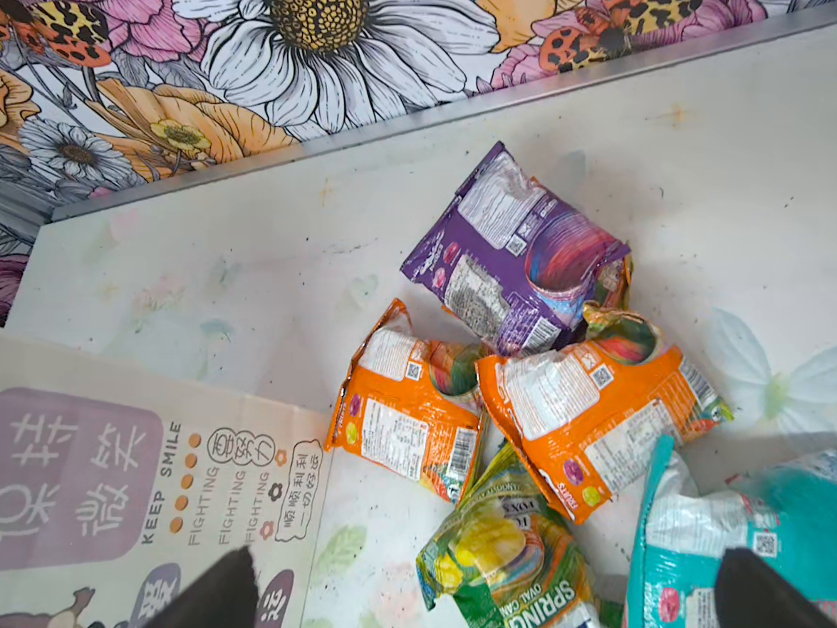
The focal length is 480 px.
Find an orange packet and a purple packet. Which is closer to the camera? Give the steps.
Orange packet: pixel (583, 406), depth ≈ 30.7 cm
Purple packet: pixel (511, 257), depth ≈ 35.4 cm
Compare the depths: 30.7 < 35.4
Closer: orange packet
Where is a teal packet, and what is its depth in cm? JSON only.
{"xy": [782, 510], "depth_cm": 26.8}
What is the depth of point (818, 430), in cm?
31.7
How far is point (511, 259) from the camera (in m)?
0.354
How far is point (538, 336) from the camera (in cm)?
35.0
